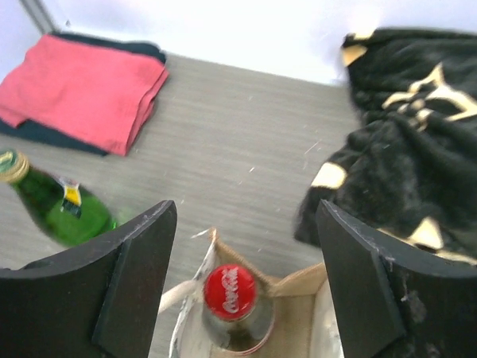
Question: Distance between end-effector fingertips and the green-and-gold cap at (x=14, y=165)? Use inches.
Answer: ~9.0 inches

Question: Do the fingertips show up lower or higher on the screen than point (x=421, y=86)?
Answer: lower

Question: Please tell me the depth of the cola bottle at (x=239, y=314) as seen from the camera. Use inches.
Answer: ~6.0 inches

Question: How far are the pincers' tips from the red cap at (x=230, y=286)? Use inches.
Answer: ~1.6 inches

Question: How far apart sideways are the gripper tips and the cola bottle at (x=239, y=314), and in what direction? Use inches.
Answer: left 0.1 inches

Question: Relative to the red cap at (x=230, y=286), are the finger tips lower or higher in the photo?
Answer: higher

